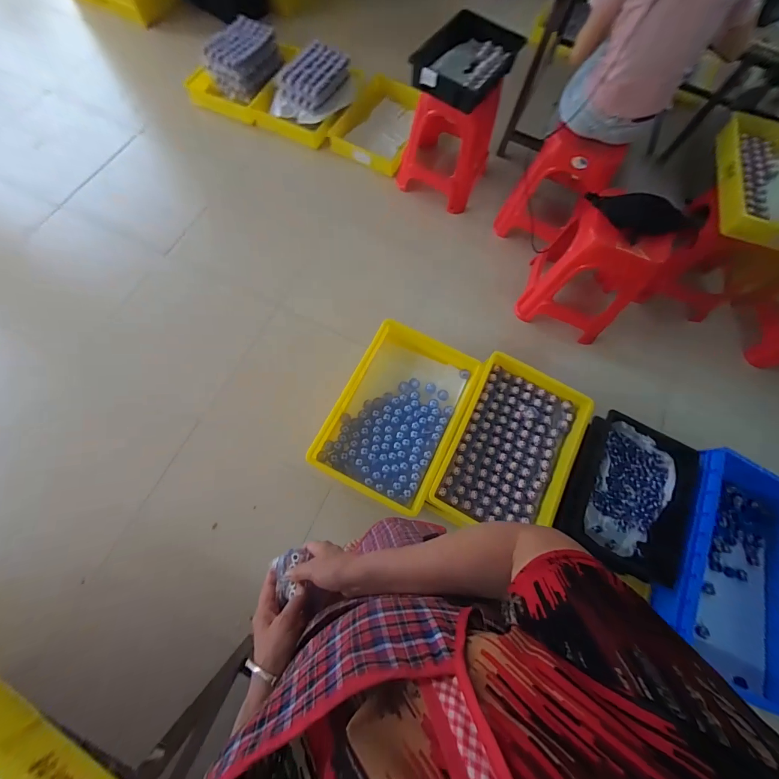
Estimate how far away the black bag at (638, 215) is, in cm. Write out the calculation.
Endpoints: (602, 215), (705, 213)
Physical size ~ 37.1 cm
Size in the image = sqrt((705 - 602)**2 + (215 - 213)**2) = 103 px
Focal length ~ 340 px
Depth = focal length * physical size / size in the image = 340 * 37.1 / 103 = 122.5 cm
